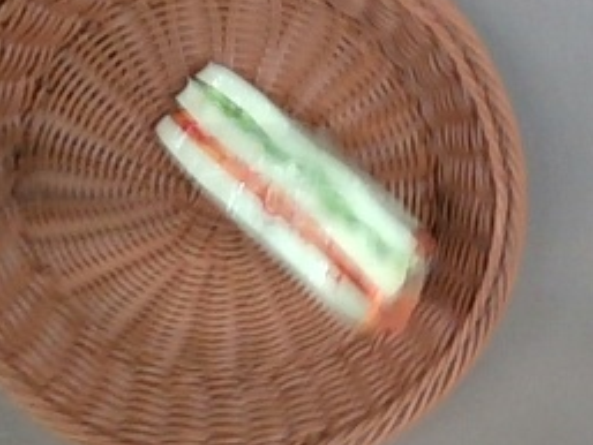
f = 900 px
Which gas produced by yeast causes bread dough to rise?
Yeast produces carbon dioxide, which causes bread dough to rise.
Please report the distance between the lens and pixel (481,139).
About 42.2 cm
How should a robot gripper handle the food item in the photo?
The gripper should grasp it gently across its layers, using light pressure so that it is not crushed.
What is the depth value of pixel (44,367)?
About 47.4 cm
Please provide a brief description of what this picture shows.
The picture shows, from above, a sandwich with pale bread and green and orange-red layers lying in a round brown woven basket on a grey surface.
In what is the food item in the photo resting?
The food item is resting in a round, reddish-brown woven basket.
What's the range from the camera to the sandwich at (294,194)?
About 39.5 cm
Quick sanity check: the round reddish-brown basket at (49,314) more than 20 cm out from the camera?
Yes
